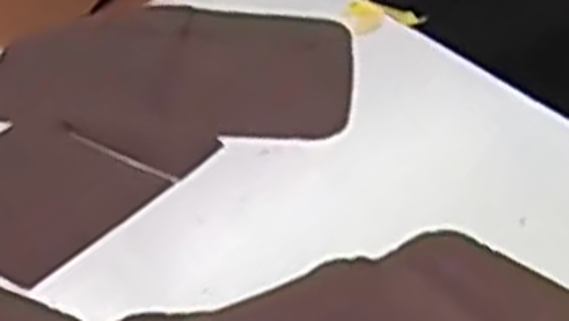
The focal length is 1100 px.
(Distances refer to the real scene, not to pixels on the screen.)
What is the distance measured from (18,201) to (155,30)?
0.530 ft

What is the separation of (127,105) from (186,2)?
102 mm

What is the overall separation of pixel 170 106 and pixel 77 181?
0.086 meters

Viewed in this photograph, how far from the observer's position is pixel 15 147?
539 mm

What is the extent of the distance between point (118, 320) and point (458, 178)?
0.761ft

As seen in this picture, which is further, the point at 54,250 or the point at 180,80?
the point at 180,80

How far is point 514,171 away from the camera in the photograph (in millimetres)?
620

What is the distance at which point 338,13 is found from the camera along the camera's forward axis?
2.129 ft

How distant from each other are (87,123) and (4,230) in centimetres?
8.5

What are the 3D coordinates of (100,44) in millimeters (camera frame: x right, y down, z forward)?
(-103, -65, 617)

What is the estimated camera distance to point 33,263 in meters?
0.468

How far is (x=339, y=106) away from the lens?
576 mm

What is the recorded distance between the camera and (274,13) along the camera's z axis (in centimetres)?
65.1

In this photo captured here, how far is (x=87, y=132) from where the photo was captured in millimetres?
552

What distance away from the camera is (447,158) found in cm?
60.0

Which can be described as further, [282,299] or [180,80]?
[180,80]

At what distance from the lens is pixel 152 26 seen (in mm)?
630

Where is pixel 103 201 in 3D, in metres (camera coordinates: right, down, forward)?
(-0.081, 0.018, 0.497)

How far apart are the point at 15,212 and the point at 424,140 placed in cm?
22.3

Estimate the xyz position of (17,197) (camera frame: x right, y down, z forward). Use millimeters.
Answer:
(-122, 17, 506)
